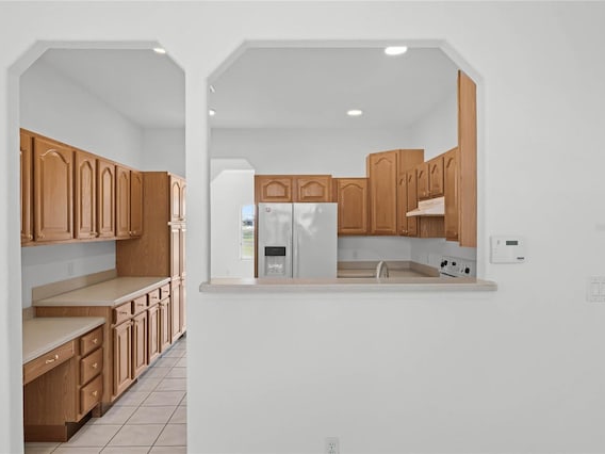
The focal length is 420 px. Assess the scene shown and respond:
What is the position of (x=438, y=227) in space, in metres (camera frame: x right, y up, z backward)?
(1.27, 0.00, -4.02)

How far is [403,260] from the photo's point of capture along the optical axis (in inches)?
222

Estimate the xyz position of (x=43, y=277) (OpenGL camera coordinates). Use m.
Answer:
(-1.98, -0.39, -3.20)

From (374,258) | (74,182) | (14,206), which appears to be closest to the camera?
(14,206)

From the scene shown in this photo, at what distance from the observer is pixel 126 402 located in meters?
3.36

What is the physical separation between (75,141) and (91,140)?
333mm

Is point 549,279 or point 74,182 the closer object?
point 549,279

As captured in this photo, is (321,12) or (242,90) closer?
(321,12)

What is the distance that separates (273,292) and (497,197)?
1180mm

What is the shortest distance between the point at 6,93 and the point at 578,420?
314 cm

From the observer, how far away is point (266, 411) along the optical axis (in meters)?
2.03

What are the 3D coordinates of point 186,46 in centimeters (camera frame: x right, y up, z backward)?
(-55, 86, -202)

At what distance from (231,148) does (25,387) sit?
3.61 meters

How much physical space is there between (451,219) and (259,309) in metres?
1.77

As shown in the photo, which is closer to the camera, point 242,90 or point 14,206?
point 14,206

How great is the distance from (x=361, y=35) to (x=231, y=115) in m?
3.04

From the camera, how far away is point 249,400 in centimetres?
202

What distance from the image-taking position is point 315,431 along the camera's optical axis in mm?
2039

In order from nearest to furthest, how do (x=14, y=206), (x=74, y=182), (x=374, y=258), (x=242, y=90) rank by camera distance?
(x=14, y=206), (x=74, y=182), (x=242, y=90), (x=374, y=258)

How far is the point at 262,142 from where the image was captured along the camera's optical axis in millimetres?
5540

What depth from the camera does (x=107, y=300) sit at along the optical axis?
3.16 m

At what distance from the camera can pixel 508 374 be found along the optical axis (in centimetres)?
206

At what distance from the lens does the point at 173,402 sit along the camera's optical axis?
335cm
